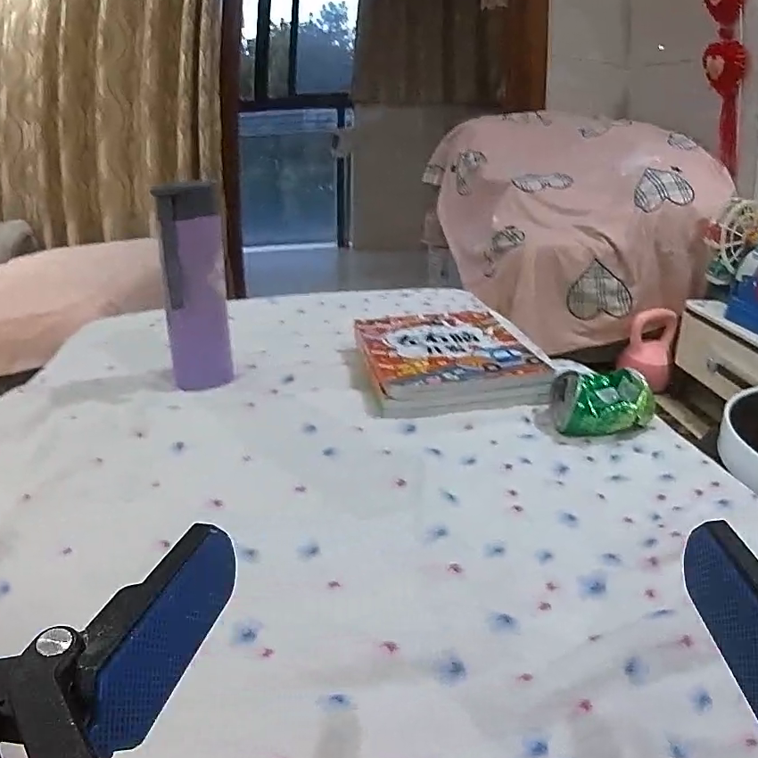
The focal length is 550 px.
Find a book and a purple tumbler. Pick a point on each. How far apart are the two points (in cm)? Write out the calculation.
Book: at (453, 360), depth ~ 51.5 cm
Purple tumbler: at (191, 224), depth ~ 43.8 cm
Difference across the image ~ 26.1 cm
Depth difference = 51.5 - 43.8 = 7.7 cm
Distance = sqrt(difference across the image**2 + depth difference**2) = sqrt(26.1**2 + 7.7**2) = 27.2 cm
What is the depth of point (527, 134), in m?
2.078
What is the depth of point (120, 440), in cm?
39.7
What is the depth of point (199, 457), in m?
0.387
